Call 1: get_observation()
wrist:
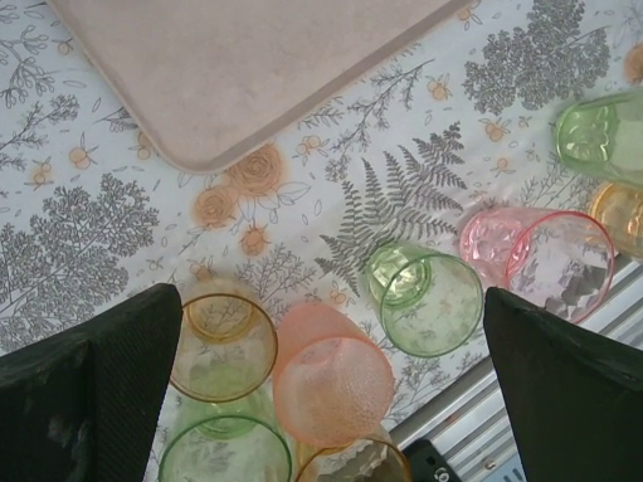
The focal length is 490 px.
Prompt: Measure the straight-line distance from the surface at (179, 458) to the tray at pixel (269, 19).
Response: 299 millimetres

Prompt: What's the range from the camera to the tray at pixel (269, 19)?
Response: 342 millimetres

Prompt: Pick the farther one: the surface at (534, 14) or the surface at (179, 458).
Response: the surface at (534, 14)

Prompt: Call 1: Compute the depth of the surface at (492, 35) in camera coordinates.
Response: 377 millimetres

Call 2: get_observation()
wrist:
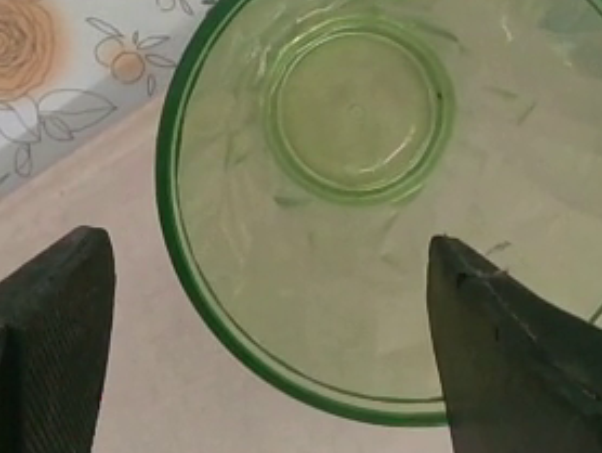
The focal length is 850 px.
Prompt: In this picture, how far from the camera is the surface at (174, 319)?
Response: 285 millimetres

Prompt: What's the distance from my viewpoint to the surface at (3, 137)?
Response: 276 millimetres

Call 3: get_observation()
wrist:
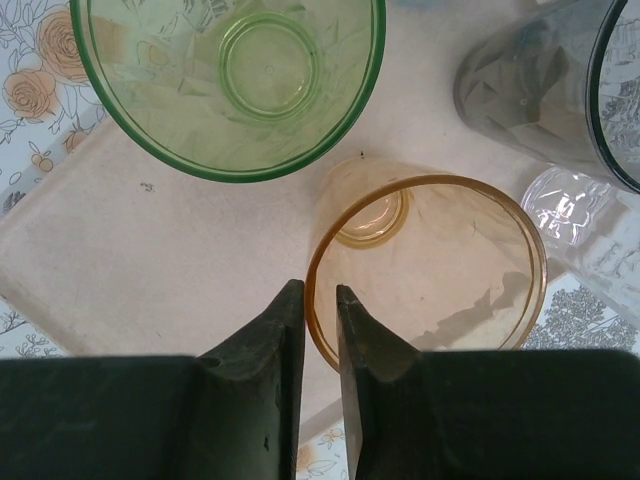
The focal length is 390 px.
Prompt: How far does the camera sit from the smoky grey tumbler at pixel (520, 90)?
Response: 154 millimetres

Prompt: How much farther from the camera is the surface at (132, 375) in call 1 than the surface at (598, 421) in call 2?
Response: 41 millimetres

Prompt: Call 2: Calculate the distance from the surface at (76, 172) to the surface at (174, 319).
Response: 58 millimetres

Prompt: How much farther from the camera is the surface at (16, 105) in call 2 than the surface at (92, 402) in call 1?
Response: 178 millimetres

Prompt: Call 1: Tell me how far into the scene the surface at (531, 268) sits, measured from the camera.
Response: 374 millimetres

